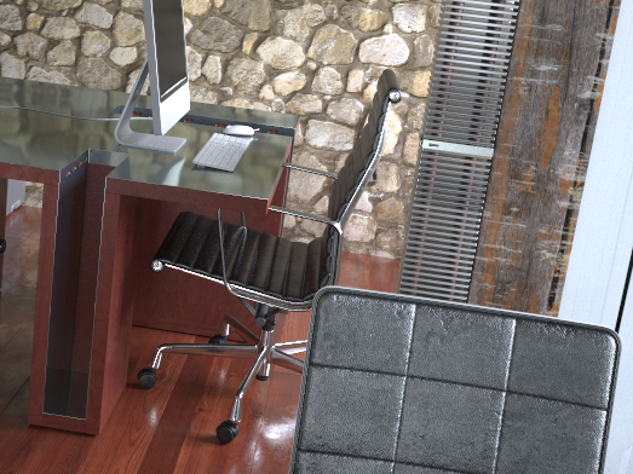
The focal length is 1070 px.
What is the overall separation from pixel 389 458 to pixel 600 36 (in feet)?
2.41

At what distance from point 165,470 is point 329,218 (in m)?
0.82

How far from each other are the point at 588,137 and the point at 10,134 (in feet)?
6.03

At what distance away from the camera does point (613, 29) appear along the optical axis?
5.61 ft

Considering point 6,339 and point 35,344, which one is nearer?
point 35,344

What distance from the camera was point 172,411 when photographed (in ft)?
10.3

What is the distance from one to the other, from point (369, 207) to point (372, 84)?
0.56 metres

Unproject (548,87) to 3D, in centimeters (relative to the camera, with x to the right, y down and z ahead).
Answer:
(37, -24, 174)

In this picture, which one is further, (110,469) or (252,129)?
(252,129)

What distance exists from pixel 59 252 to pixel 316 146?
214cm

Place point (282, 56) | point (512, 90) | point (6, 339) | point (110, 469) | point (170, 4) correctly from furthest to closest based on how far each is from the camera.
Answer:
point (282, 56) → point (6, 339) → point (170, 4) → point (110, 469) → point (512, 90)

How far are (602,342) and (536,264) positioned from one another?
0.31 m

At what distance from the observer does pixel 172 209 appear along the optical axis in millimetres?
3589

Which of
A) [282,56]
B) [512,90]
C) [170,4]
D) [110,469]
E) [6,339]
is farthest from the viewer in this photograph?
[282,56]

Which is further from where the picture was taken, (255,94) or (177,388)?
(255,94)

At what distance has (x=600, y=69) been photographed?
1729 mm

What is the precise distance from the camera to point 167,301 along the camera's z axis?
3.68m

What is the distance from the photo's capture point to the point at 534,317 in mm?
1537

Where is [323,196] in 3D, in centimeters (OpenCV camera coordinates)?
(3, -18, 486)

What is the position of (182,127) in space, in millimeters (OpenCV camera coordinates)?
(-437, -357, 3456)

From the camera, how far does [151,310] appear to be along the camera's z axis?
369cm

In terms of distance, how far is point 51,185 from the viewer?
273 centimetres

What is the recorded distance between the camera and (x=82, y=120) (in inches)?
132
